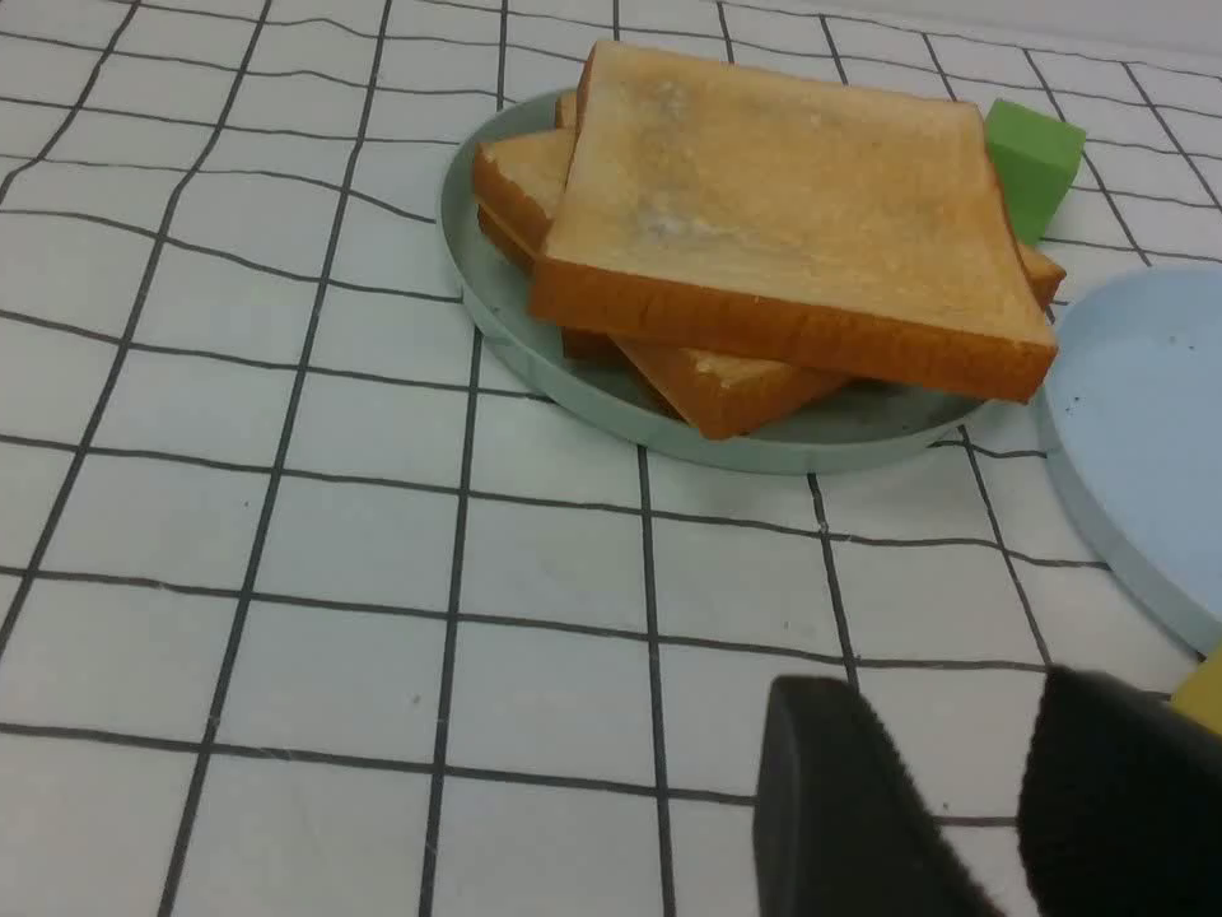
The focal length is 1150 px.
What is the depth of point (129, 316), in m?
0.316
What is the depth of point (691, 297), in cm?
26.8
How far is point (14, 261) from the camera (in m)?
0.319
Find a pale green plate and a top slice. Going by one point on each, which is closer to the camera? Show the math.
Pale green plate: pixel (871, 424), depth: about 32.7 cm
Top slice: pixel (780, 231), depth: about 29.0 cm
Compare the depths: 29.0 < 32.7
Closer: top slice
